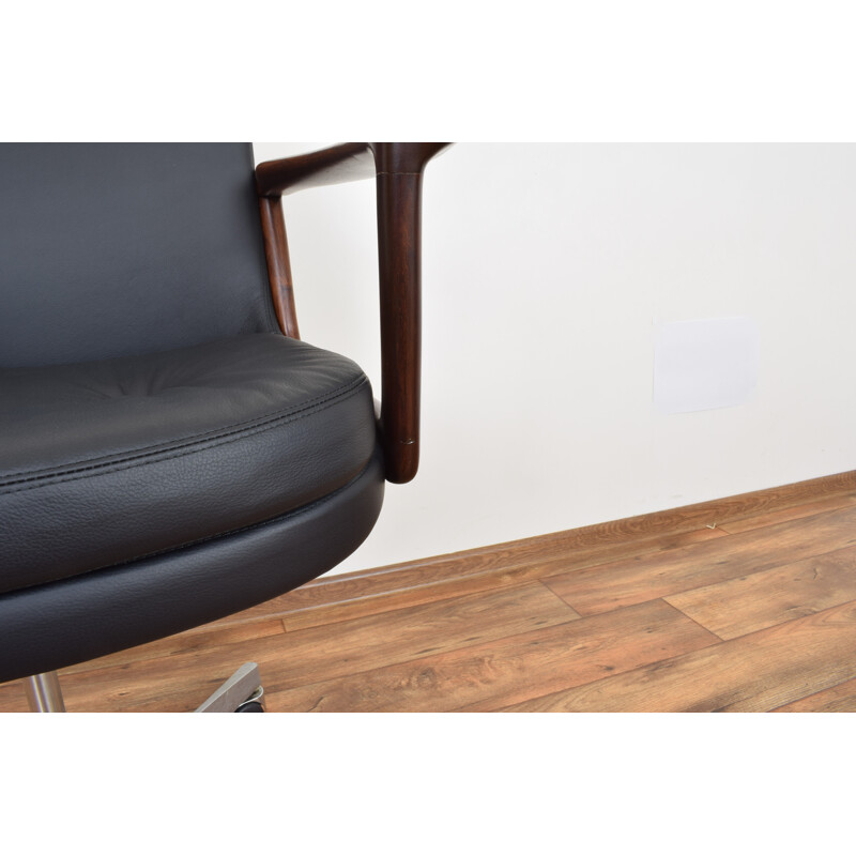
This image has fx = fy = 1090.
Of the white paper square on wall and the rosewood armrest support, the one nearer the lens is the rosewood armrest support.
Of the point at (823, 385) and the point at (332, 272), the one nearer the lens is the point at (332, 272).
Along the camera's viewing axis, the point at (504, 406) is 163 cm out.
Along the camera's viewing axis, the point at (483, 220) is 155 cm out.
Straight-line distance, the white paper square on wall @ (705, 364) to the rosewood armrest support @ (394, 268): 92 cm.
